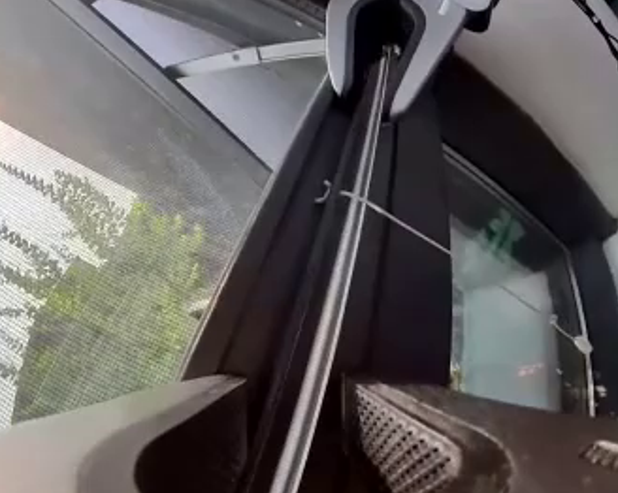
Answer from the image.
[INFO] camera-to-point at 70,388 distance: 0.304 metres
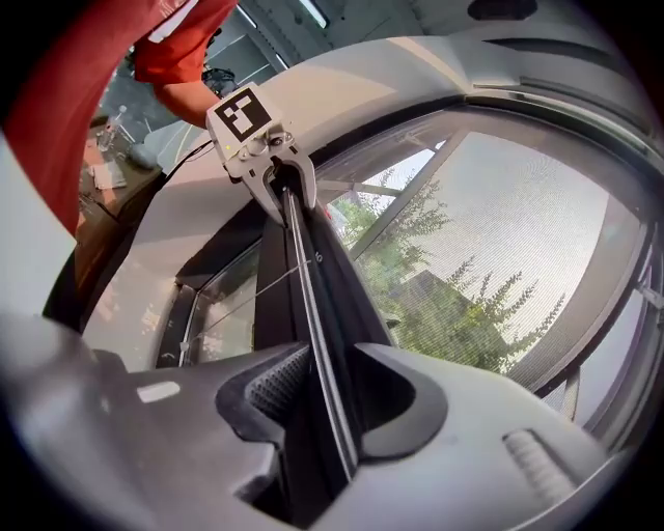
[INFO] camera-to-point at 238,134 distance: 0.133 metres
